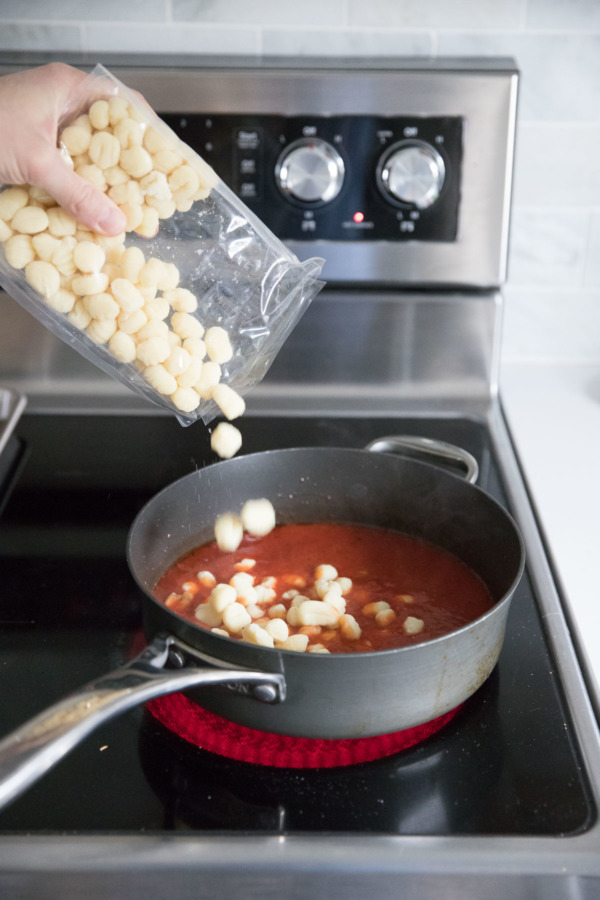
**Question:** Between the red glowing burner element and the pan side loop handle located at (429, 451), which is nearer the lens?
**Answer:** The red glowing burner element

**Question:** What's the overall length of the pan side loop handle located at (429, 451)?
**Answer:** 0.091m

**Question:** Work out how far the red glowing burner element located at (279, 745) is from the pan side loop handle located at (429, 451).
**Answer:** 0.326m

